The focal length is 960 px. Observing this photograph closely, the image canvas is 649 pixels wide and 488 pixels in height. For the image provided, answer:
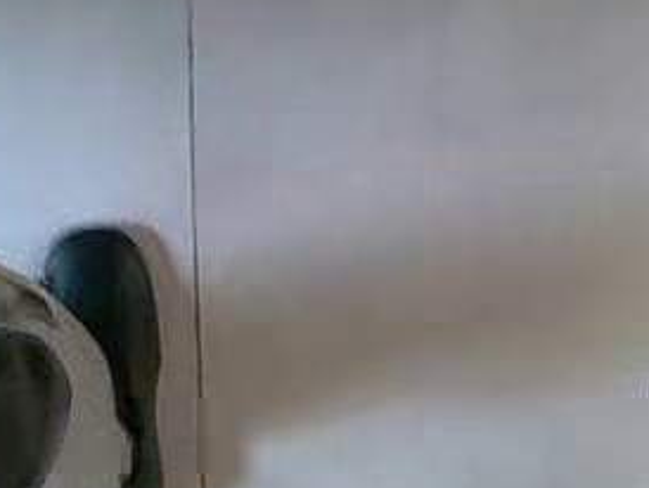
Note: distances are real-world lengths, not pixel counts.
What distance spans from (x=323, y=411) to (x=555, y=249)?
0.608ft

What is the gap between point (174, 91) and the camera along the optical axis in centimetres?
60.0

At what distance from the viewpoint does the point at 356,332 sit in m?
0.627

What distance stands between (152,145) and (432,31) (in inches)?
7.51

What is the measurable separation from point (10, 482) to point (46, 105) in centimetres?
53.1

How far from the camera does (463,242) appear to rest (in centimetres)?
62.6

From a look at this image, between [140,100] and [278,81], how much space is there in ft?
0.287

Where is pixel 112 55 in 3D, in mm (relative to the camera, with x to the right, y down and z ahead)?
(-134, -118, 594)

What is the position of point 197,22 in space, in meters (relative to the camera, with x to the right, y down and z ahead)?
(-0.081, -0.138, 0.597)

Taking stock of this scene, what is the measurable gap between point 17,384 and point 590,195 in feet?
1.881

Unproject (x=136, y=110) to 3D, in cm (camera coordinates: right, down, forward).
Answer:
(-12.1, -8.4, 59.9)

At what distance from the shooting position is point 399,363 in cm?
63.2

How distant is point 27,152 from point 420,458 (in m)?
0.326

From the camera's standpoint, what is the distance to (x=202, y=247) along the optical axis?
61.3cm

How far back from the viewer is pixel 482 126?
0.619 m

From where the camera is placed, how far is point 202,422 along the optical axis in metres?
0.625

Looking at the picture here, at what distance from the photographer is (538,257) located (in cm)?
63.1

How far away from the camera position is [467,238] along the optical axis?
0.626 m
